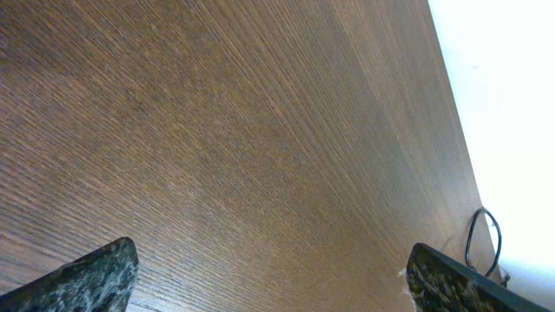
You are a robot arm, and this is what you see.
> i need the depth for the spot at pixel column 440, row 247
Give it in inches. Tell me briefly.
The spot at pixel column 440, row 247 is at a depth of 18.1 inches.
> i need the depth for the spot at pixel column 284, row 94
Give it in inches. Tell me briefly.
The spot at pixel column 284, row 94 is at a depth of 8.4 inches.
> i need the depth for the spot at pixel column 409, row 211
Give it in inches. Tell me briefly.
The spot at pixel column 409, row 211 is at a depth of 14.7 inches.
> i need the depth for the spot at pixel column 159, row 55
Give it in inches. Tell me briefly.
The spot at pixel column 159, row 55 is at a depth of 6.1 inches.
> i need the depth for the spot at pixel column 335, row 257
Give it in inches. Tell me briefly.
The spot at pixel column 335, row 257 is at a depth of 11.1 inches.
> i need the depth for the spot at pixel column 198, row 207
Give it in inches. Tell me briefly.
The spot at pixel column 198, row 207 is at a depth of 7.1 inches.
